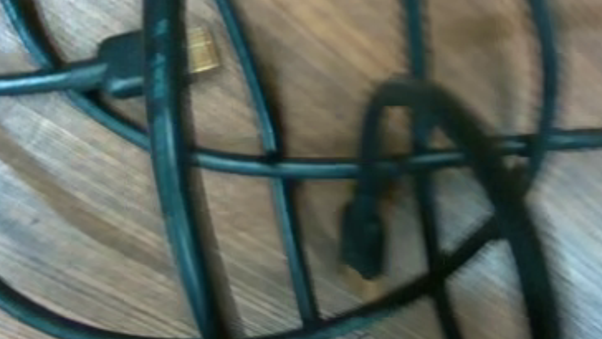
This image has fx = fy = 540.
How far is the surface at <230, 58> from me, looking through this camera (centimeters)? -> 14.1
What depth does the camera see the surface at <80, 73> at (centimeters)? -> 12.9
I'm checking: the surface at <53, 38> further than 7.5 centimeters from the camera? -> Yes
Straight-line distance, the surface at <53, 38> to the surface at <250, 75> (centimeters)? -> 5.0
